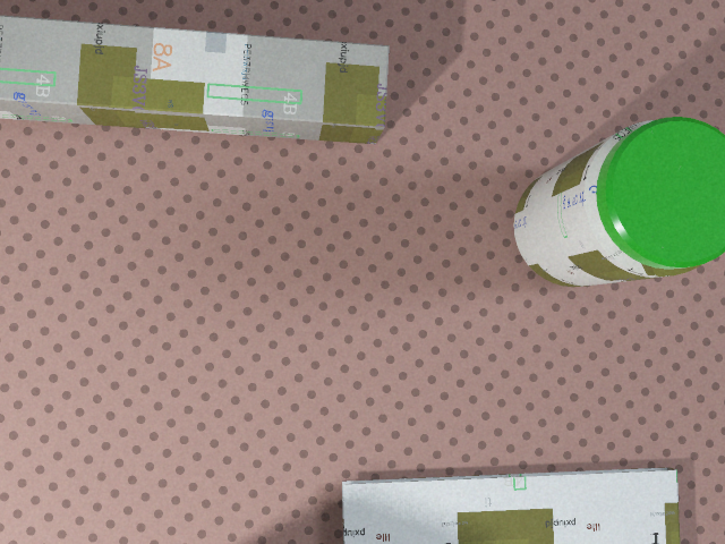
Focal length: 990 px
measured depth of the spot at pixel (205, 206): 494 mm.
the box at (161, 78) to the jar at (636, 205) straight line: 218 mm.
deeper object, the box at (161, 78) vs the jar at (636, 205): The box.
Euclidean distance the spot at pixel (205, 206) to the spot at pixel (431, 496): 181 mm.
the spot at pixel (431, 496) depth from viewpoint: 486 mm.
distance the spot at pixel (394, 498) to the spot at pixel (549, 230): 152 mm.
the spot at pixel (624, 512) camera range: 493 mm.
